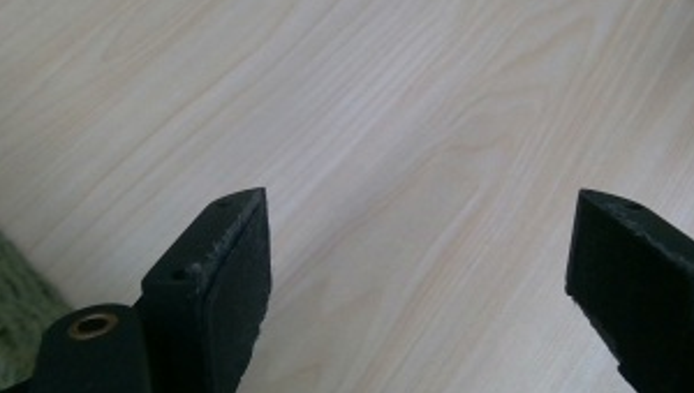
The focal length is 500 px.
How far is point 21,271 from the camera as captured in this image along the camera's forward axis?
0.219 m

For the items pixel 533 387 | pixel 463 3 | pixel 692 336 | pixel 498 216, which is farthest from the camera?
pixel 463 3

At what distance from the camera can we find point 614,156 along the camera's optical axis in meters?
0.251

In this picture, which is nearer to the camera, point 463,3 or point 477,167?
point 477,167

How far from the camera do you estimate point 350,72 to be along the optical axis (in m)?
0.263

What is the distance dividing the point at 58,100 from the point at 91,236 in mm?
74

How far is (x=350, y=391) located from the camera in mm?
215

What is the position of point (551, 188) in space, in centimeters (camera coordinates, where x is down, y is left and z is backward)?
(-0.4, -10.3, -24.5)

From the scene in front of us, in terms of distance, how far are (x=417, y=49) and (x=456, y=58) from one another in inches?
0.86

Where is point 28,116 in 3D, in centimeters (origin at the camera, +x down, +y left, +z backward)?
(-3.9, 15.5, -25.4)

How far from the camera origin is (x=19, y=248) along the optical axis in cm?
23.3

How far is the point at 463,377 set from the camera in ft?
0.711

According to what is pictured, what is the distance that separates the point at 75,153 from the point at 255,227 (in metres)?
0.193

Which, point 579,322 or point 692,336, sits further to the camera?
point 579,322

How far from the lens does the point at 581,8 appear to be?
28.1cm

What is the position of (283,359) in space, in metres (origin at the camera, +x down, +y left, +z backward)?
(0.070, 0.027, -0.219)

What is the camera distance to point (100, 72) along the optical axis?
26.2cm

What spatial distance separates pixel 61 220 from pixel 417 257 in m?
0.165

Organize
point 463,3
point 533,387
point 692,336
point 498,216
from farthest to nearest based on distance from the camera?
1. point 463,3
2. point 498,216
3. point 533,387
4. point 692,336

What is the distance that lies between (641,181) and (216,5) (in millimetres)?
243

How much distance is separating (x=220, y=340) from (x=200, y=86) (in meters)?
0.208

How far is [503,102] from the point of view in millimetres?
260

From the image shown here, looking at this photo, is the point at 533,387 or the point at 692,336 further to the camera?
the point at 533,387
